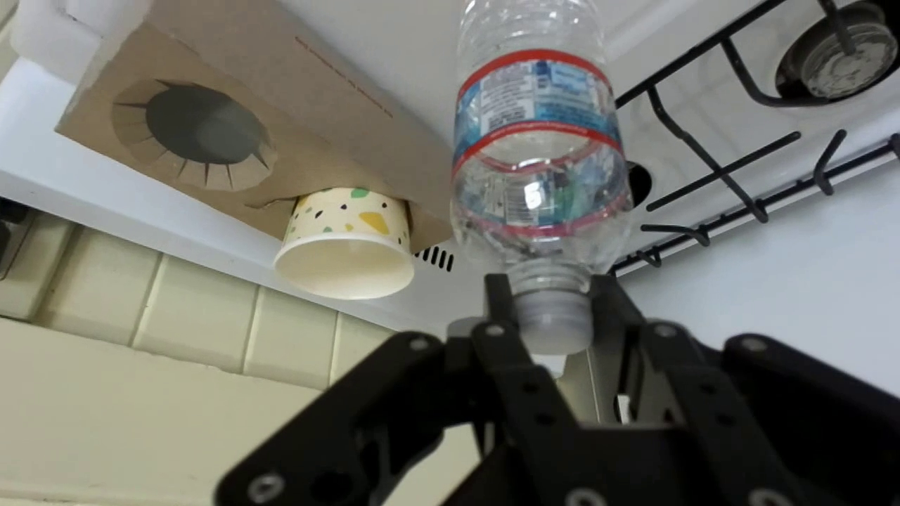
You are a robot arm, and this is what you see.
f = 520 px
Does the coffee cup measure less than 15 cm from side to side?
yes
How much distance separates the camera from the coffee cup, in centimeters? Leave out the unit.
30.8
